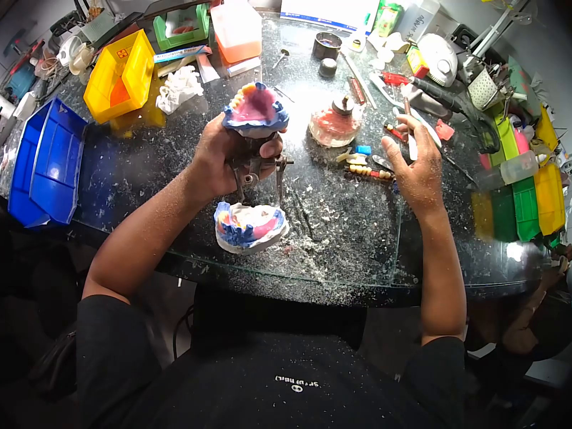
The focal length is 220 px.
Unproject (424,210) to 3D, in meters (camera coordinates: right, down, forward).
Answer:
(0.183, -0.004, 0.248)

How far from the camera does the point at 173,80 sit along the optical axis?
28.9 cm

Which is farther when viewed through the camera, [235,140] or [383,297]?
[383,297]

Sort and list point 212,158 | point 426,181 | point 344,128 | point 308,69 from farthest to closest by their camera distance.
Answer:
1. point 308,69
2. point 344,128
3. point 426,181
4. point 212,158

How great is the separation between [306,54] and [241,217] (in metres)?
0.348

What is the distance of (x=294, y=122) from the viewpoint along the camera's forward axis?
318 mm

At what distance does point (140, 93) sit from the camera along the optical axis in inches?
10.96

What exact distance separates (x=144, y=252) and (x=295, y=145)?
0.827 feet

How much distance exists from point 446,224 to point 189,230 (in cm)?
35.4

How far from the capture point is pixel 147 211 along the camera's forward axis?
21.8 centimetres

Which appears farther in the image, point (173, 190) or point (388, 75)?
point (388, 75)

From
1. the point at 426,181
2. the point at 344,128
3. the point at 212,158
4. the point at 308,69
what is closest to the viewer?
the point at 212,158

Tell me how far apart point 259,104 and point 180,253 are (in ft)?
0.715

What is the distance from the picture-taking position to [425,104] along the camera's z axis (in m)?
0.342

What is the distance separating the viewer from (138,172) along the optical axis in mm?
283

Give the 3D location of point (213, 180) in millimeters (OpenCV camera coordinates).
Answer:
(-79, -37, 230)

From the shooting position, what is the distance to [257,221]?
20.4cm

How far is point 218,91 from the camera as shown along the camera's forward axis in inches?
12.33

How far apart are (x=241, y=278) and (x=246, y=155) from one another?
0.159m

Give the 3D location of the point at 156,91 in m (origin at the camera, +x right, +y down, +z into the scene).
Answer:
(-0.236, -0.226, 0.306)

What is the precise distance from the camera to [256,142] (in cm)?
22.8

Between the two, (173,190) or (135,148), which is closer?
(173,190)

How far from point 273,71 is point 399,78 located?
255 millimetres
